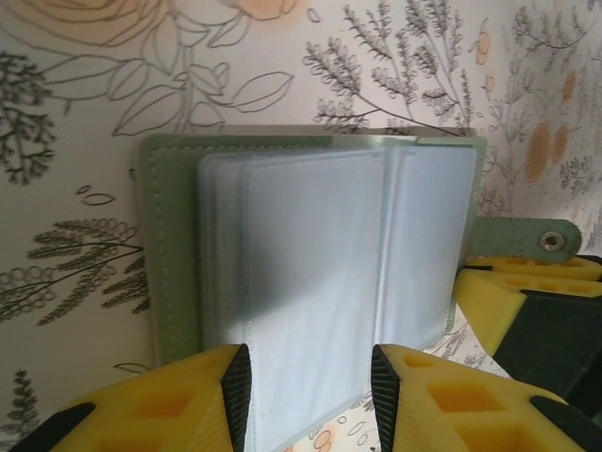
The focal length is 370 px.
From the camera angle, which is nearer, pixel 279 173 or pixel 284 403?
pixel 279 173

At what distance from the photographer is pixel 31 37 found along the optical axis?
2.60 inches

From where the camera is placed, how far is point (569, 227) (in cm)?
17.6

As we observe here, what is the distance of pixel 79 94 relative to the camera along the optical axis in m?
0.07

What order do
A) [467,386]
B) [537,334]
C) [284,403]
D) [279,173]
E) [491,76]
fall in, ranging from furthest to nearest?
[491,76] > [537,334] > [284,403] > [279,173] > [467,386]

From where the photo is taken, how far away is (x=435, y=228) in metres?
0.16

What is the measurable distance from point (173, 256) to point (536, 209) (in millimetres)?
261

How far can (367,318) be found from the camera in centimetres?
14.0

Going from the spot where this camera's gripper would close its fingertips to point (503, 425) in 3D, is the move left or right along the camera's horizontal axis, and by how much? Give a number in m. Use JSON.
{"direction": "right", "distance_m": 0.029}

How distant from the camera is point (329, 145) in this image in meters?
0.12

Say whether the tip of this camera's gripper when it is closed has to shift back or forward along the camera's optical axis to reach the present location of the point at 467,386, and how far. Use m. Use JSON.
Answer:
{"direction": "back", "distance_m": 0.024}

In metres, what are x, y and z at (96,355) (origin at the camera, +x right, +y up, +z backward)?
(-0.049, -0.031, -0.086)

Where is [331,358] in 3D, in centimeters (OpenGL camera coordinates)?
(1.0, -4.7, -13.2)

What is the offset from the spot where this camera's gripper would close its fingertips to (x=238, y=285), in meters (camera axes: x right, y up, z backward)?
(-0.019, 0.019, -0.004)

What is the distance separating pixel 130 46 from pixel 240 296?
0.210 ft

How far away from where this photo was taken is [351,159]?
0.11 m

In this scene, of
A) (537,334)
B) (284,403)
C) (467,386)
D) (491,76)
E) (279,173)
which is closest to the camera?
(467,386)

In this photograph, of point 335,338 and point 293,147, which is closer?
point 293,147

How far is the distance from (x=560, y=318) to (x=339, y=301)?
0.10 m

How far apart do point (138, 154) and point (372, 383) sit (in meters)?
0.08

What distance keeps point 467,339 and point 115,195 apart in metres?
0.22

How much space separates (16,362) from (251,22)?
94 mm

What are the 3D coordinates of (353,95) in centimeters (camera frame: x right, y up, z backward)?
(1.6, 4.3, -12.0)

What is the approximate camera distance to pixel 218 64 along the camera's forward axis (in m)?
0.09

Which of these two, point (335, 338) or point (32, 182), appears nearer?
point (32, 182)

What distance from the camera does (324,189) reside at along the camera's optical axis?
0.11 meters

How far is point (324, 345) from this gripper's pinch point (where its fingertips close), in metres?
0.03
